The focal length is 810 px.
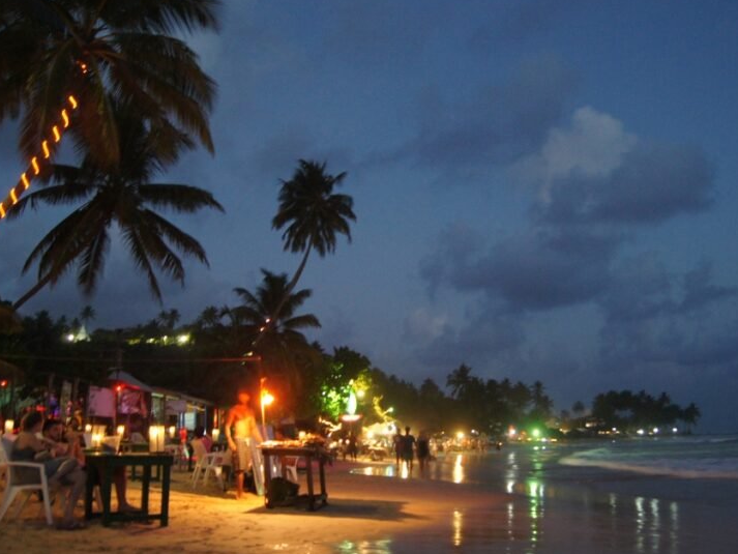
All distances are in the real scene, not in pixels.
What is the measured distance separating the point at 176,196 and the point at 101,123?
6.65m

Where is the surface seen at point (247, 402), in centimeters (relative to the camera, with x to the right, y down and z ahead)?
(-175, 181, 1187)

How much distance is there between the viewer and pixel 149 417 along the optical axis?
91.2ft

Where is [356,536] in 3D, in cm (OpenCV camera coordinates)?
(-12, 248, 779)

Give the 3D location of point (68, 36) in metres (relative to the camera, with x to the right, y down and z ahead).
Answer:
(-4.86, -3.89, 13.42)

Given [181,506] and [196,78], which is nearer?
[181,506]

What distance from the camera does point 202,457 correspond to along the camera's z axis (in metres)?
13.1

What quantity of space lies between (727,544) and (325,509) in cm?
473

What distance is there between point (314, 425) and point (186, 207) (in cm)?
631

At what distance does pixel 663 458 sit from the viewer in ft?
118

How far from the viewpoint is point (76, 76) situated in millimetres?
13151

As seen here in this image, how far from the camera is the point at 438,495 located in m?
13.4

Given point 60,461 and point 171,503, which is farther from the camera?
point 171,503

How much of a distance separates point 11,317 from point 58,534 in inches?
464

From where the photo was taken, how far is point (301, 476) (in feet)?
71.4

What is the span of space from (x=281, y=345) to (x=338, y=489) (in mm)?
23771

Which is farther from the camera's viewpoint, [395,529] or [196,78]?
[196,78]

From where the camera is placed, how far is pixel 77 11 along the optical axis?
44.3 ft

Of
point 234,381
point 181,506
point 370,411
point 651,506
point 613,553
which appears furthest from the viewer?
point 370,411

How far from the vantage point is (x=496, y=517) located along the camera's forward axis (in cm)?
980

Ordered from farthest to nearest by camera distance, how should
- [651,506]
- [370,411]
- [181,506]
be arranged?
[370,411], [651,506], [181,506]

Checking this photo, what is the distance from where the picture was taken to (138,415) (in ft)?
90.5

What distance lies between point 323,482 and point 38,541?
14.4ft
